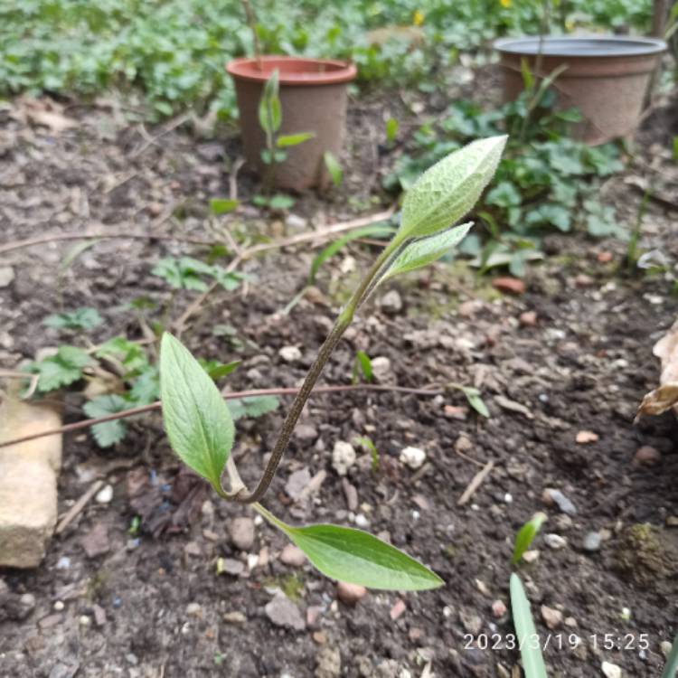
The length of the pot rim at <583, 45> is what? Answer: 21.2 cm
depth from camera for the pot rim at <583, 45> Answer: 118.0 cm
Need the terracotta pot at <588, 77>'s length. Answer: 17.6 cm
